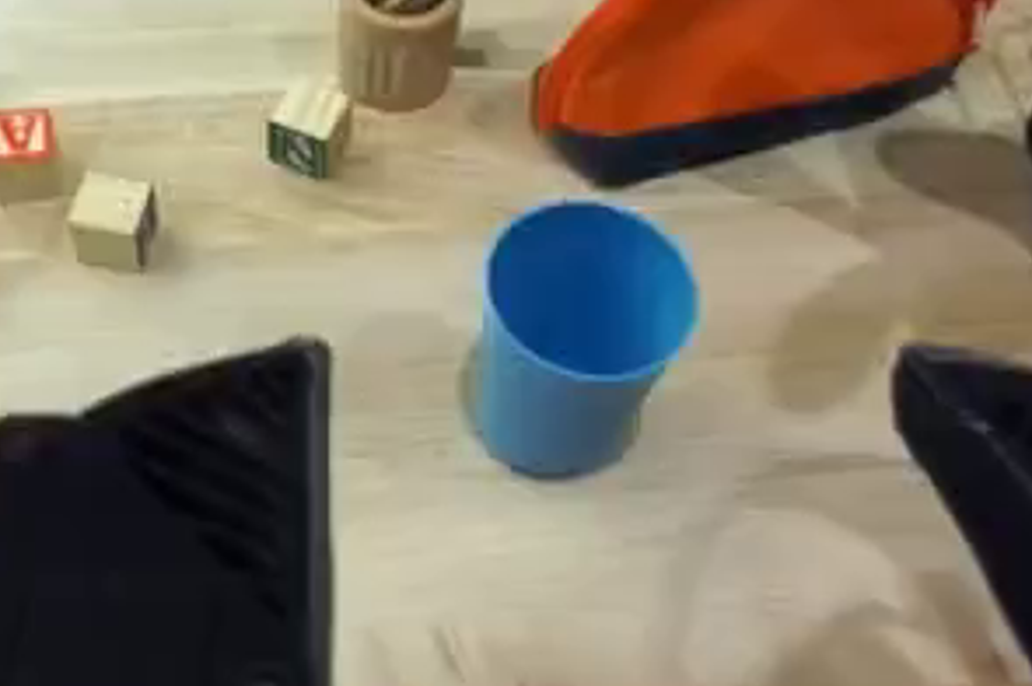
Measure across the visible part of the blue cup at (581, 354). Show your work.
Physical size ~ 11.4 cm
Edge pixels: (563, 479), (604, 202)
Size in the image = sqrt((604 - 563)**2 + (479 - 202)**2) = 280 px
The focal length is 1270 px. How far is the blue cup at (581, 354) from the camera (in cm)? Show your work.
Distance = focal length * physical size / size in the image = 1270 * 11.4 / 280 = 51.7 cm
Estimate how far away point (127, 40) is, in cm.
65.1
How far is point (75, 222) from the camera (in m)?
0.550
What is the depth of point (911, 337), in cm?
56.2
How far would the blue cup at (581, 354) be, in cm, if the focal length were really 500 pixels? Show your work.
Distance = focal length * physical size / size in the image = 500 * 11.4 / 280 = 20.4 cm
